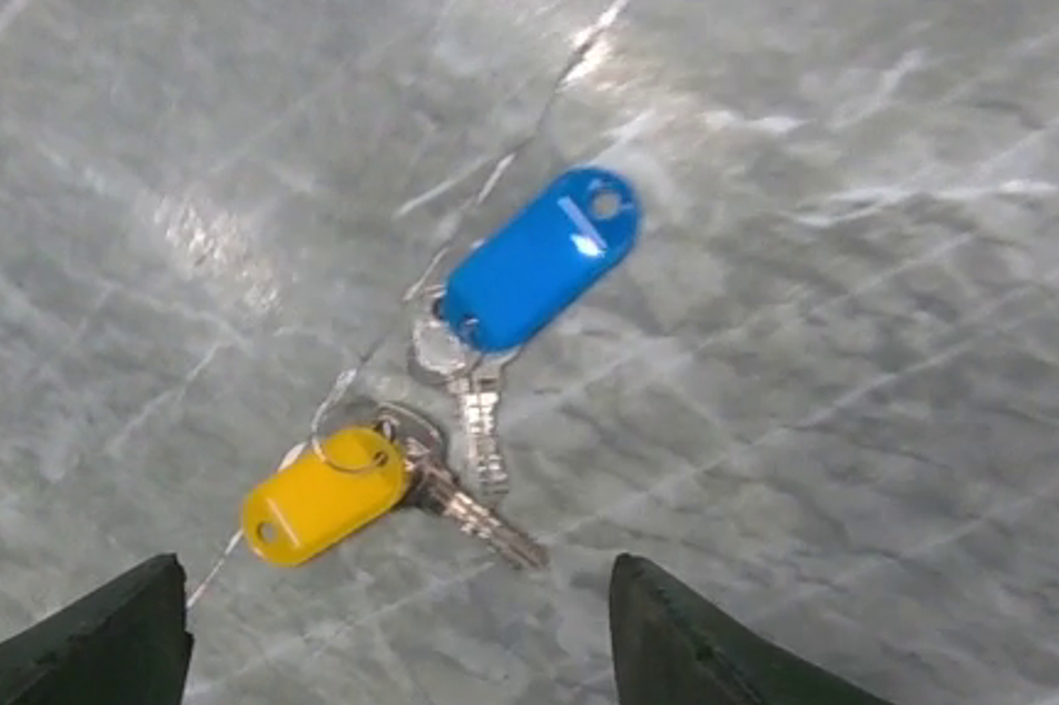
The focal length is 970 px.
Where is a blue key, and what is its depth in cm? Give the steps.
Pixel: (576, 229)
Endpoints: (459, 332), (628, 186)
Span in the image = sqrt((628 - 459)**2 + (332 - 186)**2) = 223 px
True span ~ 4.8 cm
Depth = focal length * true span / span in the image = 970 * 4.8 / 223 = 20.9 cm
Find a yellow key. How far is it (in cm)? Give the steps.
Pixel: (308, 507)
Endpoints: (300, 456), (348, 536)
Span in the image = sqrt((348 - 300)**2 + (536 - 456)**2) = 93 px
True span ~ 2.3 cm
Depth = focal length * true span / span in the image = 970 * 2.3 / 93 = 24.0 cm
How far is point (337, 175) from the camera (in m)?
0.226
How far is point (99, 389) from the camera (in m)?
0.257
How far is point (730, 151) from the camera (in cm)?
19.8
